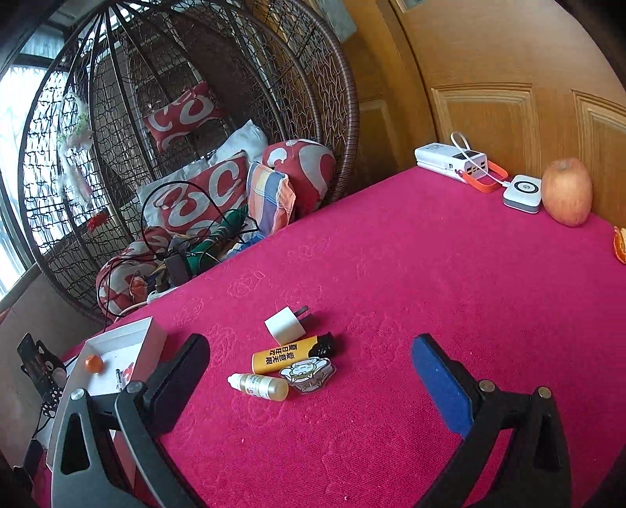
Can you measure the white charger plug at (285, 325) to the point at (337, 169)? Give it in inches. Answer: 14.1 inches
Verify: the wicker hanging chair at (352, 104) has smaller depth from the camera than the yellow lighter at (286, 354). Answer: no
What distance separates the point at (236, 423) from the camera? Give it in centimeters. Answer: 17.1 centimeters
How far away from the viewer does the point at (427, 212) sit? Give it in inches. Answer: 12.1 inches
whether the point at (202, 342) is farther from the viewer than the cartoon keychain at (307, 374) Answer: no
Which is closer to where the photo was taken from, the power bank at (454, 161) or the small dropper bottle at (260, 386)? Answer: the small dropper bottle
